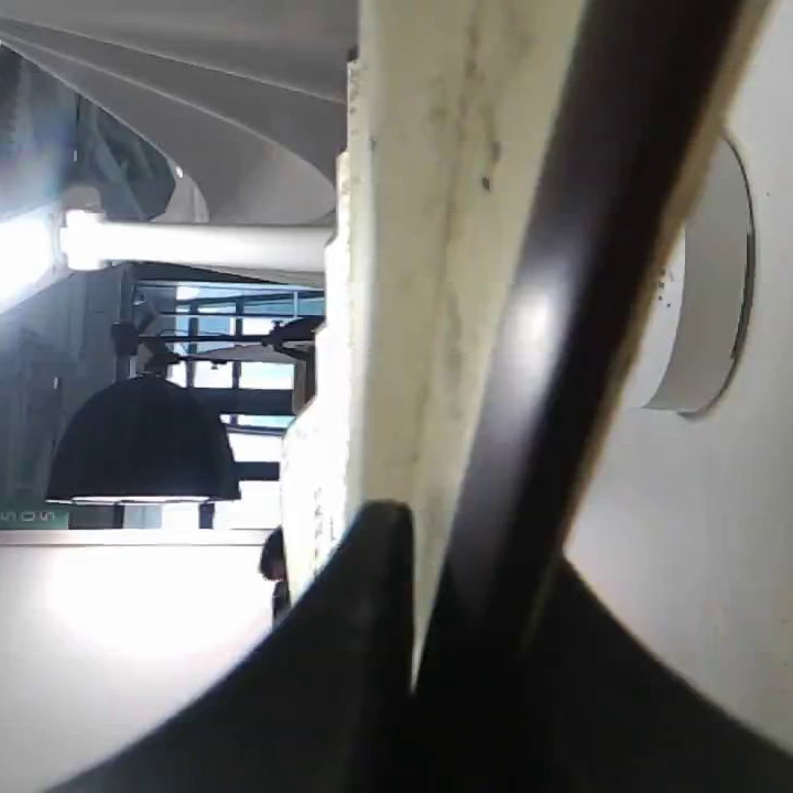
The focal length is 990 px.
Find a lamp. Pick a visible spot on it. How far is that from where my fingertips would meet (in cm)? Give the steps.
Where the fingertips would meet: at (451, 583), depth ≈ 12.1 cm
Lamp: at (142, 453), depth ≈ 412.7 cm
Ahead = object depth − fingertip depth = 412.7 − 12.1 = 400.6 cm
Right of the fingertips ≈ -127.4 cm
Down from the fingertips ≈ 43.7 cm
Straight-line distance = √(ahead² + right² + down²) = √(400.6² + (-127.4)² + 43.7²) = 422.6 cm
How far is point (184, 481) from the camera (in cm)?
403.8
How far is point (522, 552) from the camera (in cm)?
8.0
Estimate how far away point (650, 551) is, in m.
0.591
